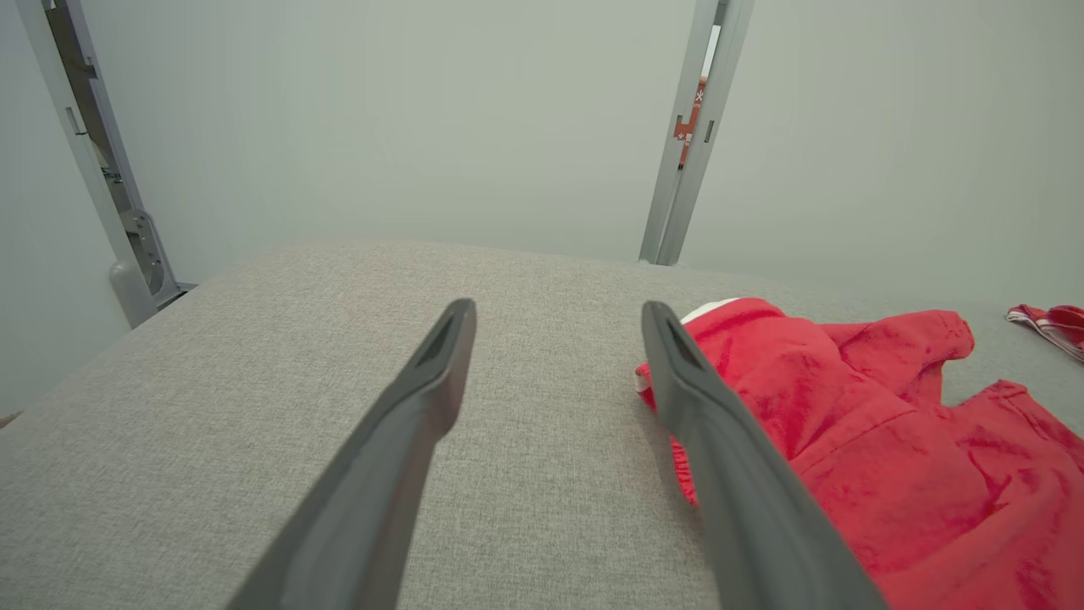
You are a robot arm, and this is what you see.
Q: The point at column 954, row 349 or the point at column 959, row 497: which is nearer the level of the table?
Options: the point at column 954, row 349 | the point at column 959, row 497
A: the point at column 959, row 497
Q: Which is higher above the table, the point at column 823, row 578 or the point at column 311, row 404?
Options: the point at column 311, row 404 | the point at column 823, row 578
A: the point at column 823, row 578
